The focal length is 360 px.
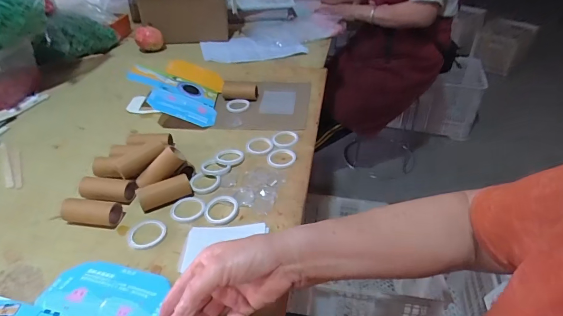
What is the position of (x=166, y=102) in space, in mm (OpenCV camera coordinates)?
(-216, -104, 669)

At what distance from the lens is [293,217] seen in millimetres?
494

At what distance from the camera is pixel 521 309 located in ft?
0.949

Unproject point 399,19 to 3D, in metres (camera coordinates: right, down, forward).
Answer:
(0.426, -0.503, 1.286)

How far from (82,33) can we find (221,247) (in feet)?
2.846

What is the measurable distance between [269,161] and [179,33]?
0.805 meters

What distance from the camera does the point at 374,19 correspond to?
127.7cm

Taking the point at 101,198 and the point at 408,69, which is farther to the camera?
the point at 408,69

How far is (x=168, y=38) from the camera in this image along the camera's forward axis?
1203 mm

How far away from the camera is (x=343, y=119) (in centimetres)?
144.7

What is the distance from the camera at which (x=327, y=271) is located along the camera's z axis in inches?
13.46

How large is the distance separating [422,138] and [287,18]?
1.163 metres

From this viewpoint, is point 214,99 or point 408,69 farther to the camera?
point 408,69

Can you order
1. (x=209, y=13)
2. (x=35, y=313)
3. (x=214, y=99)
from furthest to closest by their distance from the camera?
1. (x=209, y=13)
2. (x=214, y=99)
3. (x=35, y=313)

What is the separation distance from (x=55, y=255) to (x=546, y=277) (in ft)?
1.720

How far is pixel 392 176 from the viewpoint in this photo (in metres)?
1.810

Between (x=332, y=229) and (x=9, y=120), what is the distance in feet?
2.367

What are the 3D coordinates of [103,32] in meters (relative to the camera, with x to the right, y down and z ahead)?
(-0.509, -0.357, 1.014)

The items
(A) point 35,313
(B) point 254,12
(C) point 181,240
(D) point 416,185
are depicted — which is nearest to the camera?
(A) point 35,313

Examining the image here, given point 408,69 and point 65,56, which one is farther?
point 408,69

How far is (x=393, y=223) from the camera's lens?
14.52 inches

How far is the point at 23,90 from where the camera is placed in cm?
79.5

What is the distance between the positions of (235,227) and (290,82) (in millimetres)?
460
